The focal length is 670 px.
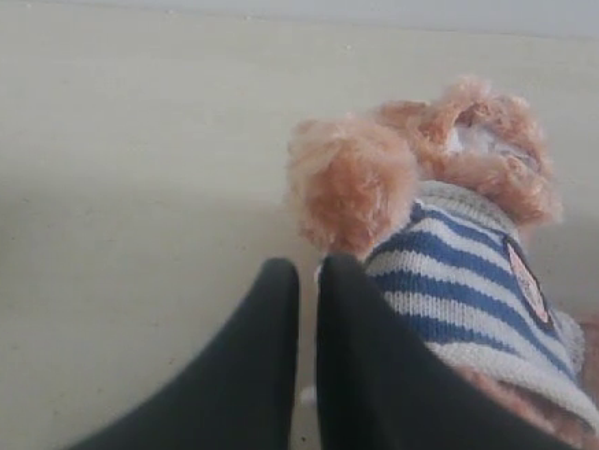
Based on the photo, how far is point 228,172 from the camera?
0.455m

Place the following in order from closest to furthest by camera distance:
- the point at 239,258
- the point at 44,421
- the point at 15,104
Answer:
the point at 44,421
the point at 239,258
the point at 15,104

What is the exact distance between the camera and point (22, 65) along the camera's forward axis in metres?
0.560

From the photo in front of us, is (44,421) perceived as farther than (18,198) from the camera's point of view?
No

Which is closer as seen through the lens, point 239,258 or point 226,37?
point 239,258

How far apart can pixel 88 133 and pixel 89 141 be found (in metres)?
0.011

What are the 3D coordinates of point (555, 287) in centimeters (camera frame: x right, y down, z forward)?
(14.5, 3.5, 38.6)

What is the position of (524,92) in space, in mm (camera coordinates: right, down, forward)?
(191, -112, 565)

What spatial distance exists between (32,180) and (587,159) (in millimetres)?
385

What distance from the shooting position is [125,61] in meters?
0.574

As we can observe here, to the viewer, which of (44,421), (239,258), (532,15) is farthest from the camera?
(532,15)

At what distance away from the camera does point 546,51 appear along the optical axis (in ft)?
2.076

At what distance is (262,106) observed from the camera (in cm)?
52.7

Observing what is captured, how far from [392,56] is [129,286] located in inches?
13.76

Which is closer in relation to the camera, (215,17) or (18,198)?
(18,198)

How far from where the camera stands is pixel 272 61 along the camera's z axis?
0.590 meters

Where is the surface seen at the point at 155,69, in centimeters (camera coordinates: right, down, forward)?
(-12.2, -13.2, 56.6)

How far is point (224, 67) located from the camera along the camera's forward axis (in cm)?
57.4

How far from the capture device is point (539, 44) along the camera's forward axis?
64.6cm

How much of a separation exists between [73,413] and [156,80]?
31.4 centimetres

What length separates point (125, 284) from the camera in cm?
37.2

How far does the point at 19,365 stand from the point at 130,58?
1.073ft

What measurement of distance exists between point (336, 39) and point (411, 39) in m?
0.075
